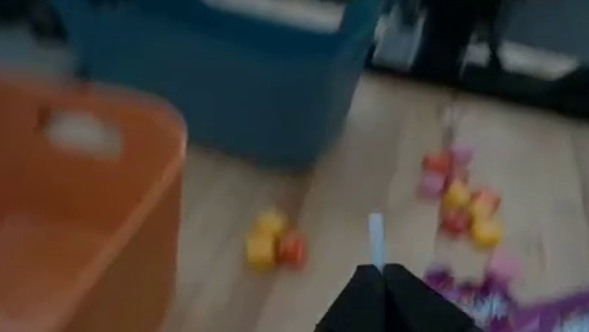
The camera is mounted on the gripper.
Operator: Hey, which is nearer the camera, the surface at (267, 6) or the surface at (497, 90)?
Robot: The surface at (497, 90) is the nearer one.
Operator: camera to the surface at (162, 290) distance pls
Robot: 11.4 inches from the camera.
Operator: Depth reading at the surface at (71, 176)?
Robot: I'd estimate 13.2 inches.
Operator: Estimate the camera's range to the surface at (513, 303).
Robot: About 12.5 inches.
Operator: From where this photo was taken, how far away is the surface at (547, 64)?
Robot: Its depth is about 24.6 inches.
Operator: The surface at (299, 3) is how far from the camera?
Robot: The camera is 29.0 inches from the surface at (299, 3).
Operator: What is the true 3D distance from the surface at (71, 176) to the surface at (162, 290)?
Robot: Best guess: 4.3 inches.
